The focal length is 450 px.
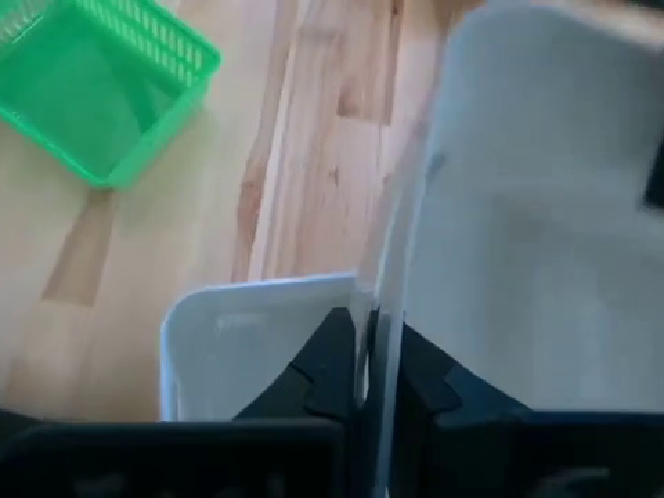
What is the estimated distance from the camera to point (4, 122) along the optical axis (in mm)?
294

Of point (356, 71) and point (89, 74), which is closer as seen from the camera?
point (89, 74)

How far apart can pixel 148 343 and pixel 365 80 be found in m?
0.254

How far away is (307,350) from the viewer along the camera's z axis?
0.081m

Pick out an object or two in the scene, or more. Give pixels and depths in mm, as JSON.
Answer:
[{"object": "pale grey basket", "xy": [558, 208], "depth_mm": 191}]

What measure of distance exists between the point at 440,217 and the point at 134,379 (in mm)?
219

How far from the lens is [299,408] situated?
0.061m

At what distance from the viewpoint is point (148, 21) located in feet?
0.933

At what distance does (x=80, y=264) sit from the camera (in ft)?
0.941

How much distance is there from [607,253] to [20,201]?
1.103 feet

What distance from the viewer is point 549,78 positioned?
164 mm

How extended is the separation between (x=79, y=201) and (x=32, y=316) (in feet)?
0.260

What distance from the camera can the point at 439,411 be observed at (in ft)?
0.203

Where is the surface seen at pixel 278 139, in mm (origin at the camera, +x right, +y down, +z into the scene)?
(-40, -82, 334)

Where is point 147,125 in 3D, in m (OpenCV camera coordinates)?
(-0.130, -0.087, 0.313)

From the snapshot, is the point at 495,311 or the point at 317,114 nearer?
the point at 495,311

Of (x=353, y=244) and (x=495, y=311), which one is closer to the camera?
(x=495, y=311)

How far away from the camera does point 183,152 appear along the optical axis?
12.47 inches
